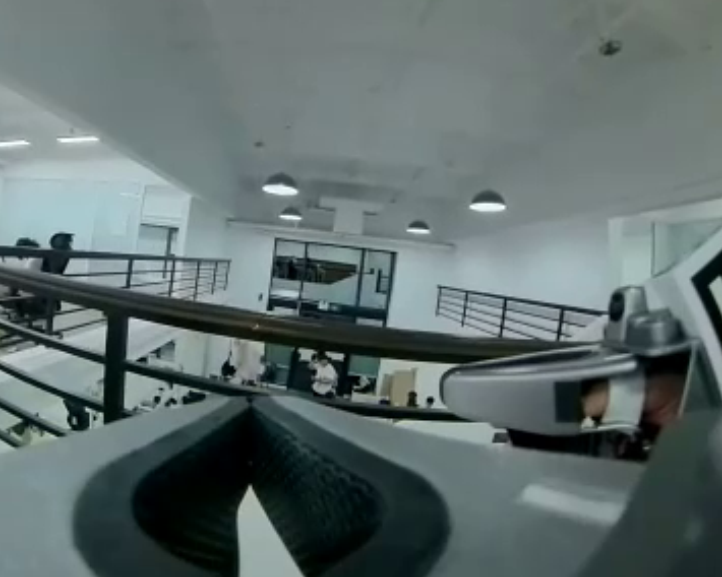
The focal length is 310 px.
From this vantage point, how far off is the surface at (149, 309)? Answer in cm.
73.3
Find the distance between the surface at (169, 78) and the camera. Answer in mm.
2646
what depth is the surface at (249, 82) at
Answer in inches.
135.4
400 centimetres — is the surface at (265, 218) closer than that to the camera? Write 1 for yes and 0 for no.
0
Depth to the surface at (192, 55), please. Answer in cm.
271.8
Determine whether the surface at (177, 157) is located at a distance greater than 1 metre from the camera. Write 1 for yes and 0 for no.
1
